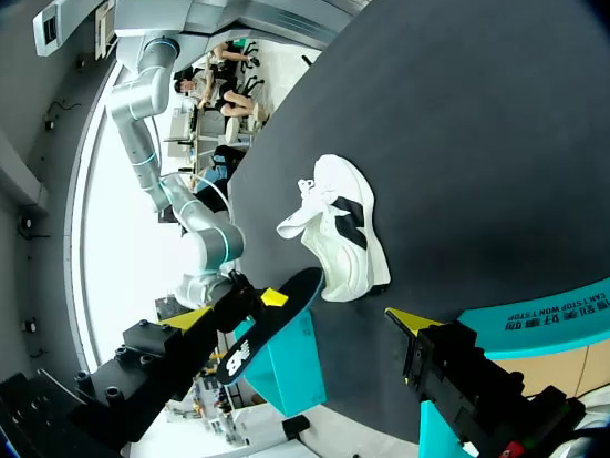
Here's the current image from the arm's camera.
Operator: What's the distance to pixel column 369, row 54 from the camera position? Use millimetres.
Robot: Depth: 383 millimetres.
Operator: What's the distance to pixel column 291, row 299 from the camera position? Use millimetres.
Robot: Depth: 368 millimetres.
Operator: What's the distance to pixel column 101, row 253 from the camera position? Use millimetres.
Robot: Depth: 2264 millimetres.
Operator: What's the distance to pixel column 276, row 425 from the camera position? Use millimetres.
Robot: Depth: 2270 millimetres.
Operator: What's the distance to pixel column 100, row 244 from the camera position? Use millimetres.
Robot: Depth: 2276 millimetres.
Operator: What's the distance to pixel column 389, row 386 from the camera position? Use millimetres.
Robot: Depth: 386 millimetres.
